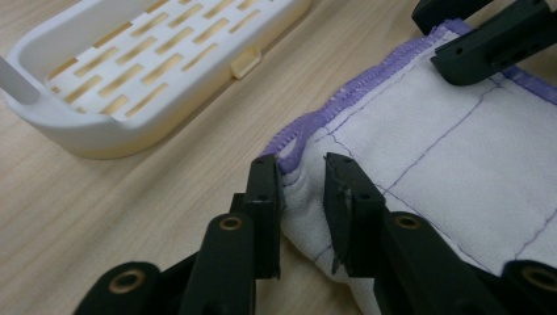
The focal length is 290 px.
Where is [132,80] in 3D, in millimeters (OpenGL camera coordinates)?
(-65, 34, -125)

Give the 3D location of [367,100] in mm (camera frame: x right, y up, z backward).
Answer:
(38, 25, -122)

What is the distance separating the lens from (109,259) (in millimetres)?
104

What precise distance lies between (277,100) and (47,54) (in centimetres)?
10.2

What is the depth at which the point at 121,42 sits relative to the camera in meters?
0.136

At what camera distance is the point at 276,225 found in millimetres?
74

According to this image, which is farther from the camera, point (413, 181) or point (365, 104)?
point (365, 104)

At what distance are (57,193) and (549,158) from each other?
18.9 centimetres

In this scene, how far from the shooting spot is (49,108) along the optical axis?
101 millimetres

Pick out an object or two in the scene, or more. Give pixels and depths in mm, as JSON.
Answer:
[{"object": "cloth", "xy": [426, 151], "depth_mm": 105}]

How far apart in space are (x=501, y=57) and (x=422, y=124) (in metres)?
0.047

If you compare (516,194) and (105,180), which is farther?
(105,180)

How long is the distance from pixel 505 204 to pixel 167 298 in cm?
10.6

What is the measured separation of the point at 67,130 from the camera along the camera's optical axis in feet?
0.331

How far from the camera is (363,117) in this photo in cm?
11.6

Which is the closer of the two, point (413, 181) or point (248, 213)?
point (248, 213)

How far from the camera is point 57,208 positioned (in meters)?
0.112

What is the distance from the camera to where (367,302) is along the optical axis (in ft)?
0.267
